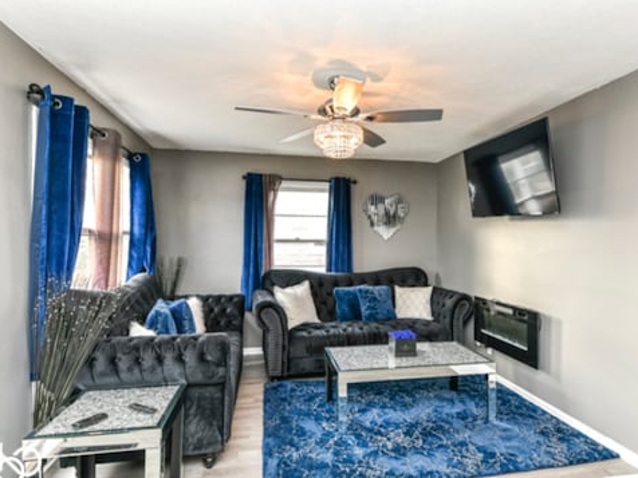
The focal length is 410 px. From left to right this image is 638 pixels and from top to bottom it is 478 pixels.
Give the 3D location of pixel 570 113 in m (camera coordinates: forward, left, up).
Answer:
(2.92, -1.88, 0.94)

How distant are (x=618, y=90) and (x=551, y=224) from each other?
3.48 ft

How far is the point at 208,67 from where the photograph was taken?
253 cm

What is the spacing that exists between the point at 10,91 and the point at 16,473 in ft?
6.39

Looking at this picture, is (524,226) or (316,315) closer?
(524,226)

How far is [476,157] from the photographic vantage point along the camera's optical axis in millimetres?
3681

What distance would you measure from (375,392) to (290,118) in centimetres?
245

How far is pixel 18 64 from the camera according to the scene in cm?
226

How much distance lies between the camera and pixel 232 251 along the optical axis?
4975 millimetres

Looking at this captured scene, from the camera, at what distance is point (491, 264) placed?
158 inches

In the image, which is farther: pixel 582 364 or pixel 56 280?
pixel 582 364

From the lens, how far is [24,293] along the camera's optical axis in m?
2.30

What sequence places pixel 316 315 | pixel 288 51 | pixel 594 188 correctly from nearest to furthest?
1. pixel 288 51
2. pixel 594 188
3. pixel 316 315

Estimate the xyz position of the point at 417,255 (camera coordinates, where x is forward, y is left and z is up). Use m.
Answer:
(5.32, -1.31, -0.21)

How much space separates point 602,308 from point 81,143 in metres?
3.52

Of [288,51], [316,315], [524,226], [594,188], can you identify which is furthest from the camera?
[316,315]

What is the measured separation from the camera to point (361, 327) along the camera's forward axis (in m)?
4.13

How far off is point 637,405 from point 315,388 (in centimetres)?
240

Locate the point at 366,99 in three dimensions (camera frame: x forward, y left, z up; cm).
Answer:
(296, -35, 101)

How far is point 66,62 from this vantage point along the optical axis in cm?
254

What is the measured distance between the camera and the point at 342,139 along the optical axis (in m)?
2.54

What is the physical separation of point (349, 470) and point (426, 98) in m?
2.48

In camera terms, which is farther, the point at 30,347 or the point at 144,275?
the point at 144,275
